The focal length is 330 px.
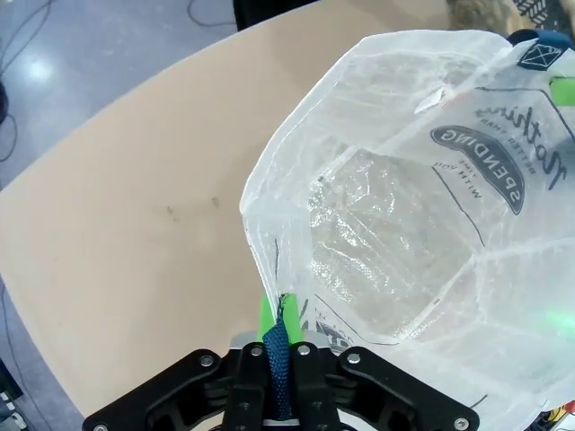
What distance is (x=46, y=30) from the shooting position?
1.219m

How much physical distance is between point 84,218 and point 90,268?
6.8 cm

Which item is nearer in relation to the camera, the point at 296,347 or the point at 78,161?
the point at 296,347

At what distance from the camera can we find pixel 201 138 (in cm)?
39.1

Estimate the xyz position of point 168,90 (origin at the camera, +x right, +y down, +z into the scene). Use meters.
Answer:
(-0.156, -0.171, 0.386)

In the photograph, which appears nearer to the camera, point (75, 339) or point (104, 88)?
point (75, 339)

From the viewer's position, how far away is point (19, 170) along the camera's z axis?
1245 millimetres

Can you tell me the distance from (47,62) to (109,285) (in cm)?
161.9

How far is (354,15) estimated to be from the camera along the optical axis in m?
0.405

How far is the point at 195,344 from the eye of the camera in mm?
395

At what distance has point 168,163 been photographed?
389 millimetres

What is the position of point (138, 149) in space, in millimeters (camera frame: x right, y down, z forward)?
(-192, -91, 385)

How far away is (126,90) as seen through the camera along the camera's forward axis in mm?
1272

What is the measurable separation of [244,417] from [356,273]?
0.287 m

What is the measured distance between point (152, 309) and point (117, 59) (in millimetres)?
1388

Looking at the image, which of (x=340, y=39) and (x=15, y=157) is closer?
(x=340, y=39)

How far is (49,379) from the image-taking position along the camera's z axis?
129.9 centimetres
